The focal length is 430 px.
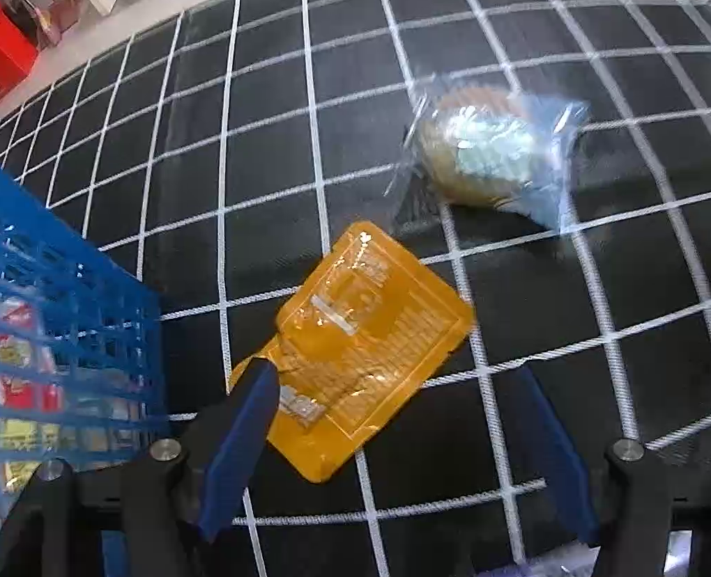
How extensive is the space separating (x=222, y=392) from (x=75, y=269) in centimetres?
7.8

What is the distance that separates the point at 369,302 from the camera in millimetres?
159

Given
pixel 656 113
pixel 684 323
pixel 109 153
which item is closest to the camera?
pixel 684 323

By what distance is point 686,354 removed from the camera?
13.1 cm

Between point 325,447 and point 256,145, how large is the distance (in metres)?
0.145

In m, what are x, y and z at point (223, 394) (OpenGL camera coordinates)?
(-0.056, -0.045, -0.171)

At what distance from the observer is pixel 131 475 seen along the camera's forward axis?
0.225 feet

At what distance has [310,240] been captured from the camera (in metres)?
0.181

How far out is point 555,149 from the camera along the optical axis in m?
0.147

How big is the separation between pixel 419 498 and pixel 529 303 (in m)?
0.084

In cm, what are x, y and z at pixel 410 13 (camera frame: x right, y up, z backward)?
(2.9, 15.8, -20.9)

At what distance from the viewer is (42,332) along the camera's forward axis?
0.347 feet

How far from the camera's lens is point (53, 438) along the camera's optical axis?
0.098m

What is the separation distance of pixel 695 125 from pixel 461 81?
4.94 inches

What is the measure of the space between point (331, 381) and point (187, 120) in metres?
0.171

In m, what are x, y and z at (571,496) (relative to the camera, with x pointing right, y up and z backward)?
(0.039, -0.040, -0.066)

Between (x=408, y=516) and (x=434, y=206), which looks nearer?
(x=408, y=516)

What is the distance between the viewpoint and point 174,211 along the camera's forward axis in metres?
0.204

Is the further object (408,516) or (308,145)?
(308,145)

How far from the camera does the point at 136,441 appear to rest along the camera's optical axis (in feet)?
0.474

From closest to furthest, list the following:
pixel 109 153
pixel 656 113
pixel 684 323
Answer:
1. pixel 684 323
2. pixel 656 113
3. pixel 109 153

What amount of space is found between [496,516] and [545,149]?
0.459 ft

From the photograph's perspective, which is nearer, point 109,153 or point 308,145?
point 308,145
